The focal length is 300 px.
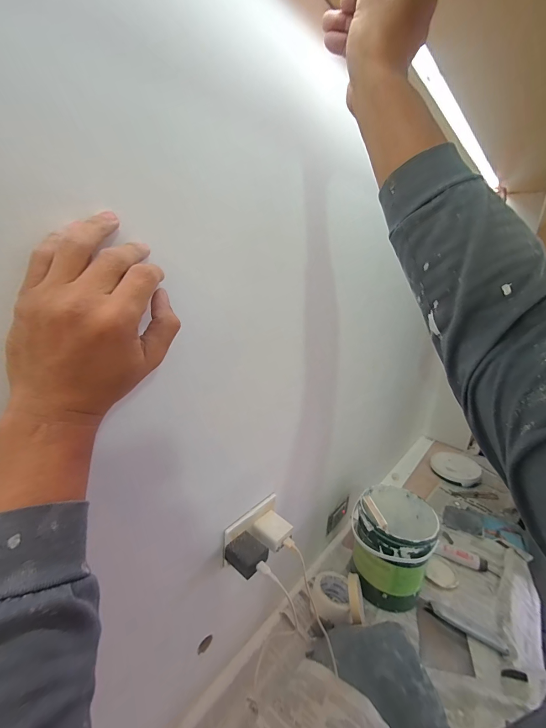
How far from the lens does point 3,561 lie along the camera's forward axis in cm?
15.8

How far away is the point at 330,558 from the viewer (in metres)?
0.812

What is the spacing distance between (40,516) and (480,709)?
2.742 feet

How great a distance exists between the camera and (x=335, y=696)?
48.0cm

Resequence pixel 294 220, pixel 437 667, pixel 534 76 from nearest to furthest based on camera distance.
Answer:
pixel 294 220
pixel 534 76
pixel 437 667

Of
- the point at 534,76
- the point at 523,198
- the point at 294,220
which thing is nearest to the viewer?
the point at 294,220

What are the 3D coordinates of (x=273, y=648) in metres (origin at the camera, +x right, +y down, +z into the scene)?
(0.001, 0.583, 0.613)

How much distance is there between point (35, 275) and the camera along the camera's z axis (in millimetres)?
199

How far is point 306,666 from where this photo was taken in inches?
21.42

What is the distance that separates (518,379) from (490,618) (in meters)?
0.850

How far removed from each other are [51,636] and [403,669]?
63.3cm

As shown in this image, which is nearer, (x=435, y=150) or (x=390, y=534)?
(x=435, y=150)

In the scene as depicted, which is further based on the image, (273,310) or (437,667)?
(437,667)

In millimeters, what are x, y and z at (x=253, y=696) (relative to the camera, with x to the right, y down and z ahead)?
(-37, 616, 554)

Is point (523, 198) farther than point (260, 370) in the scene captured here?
Yes

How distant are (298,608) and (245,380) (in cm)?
57.8

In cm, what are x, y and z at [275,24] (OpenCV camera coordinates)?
(0.2, -34.4, 30.3)

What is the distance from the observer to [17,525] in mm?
168

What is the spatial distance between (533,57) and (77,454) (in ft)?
2.476

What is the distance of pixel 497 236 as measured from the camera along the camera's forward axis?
0.245m

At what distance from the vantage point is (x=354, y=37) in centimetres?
28.4

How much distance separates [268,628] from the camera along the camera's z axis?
2.104 feet

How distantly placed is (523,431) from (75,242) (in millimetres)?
329
